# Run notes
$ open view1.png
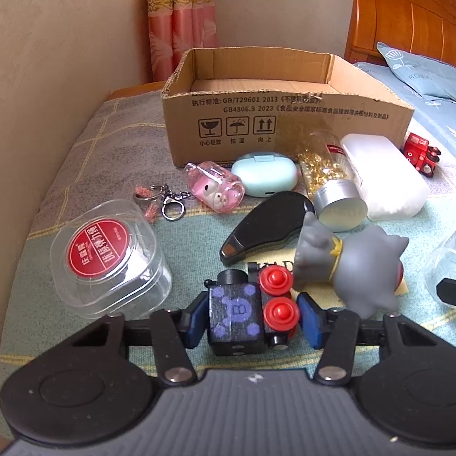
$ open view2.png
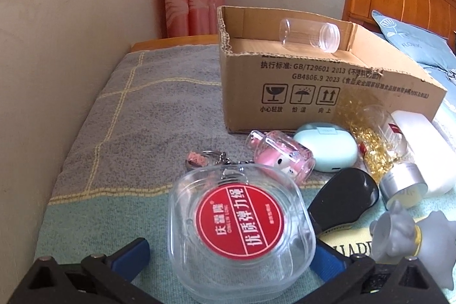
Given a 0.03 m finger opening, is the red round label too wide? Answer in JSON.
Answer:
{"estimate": true}
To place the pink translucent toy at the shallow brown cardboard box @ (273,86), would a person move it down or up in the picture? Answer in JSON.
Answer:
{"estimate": "up"}
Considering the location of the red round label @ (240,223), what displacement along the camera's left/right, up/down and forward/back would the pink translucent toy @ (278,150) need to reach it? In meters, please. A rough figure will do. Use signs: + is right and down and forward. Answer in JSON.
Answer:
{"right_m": -0.03, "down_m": 0.04, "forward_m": -0.05}
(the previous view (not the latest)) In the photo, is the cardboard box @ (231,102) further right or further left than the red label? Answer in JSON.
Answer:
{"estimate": "right"}
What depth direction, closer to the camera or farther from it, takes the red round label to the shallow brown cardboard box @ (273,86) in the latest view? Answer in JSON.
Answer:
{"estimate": "farther"}
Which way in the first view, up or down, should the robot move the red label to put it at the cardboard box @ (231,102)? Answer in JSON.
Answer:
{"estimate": "up"}
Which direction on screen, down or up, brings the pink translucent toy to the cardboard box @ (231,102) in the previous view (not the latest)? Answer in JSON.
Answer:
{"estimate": "up"}
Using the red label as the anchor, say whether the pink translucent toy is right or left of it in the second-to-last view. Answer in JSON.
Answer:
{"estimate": "right"}
